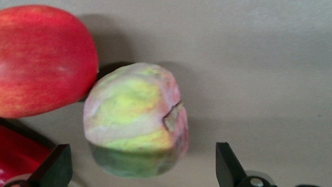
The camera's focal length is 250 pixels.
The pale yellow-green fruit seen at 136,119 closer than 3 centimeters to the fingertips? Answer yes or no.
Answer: no
